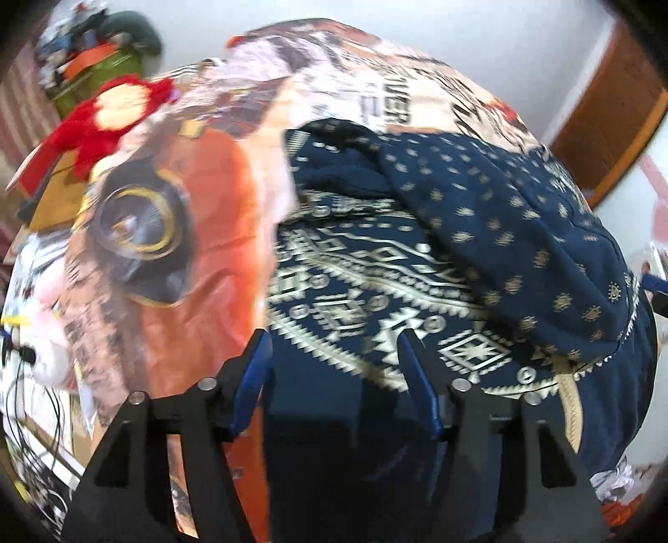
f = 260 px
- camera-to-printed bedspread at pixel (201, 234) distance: 8.1 inches
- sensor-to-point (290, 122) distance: 13.0 inches
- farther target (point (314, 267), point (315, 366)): Point (314, 267)
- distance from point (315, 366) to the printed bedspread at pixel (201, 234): 5.9 inches
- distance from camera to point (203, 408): 2.4 inches
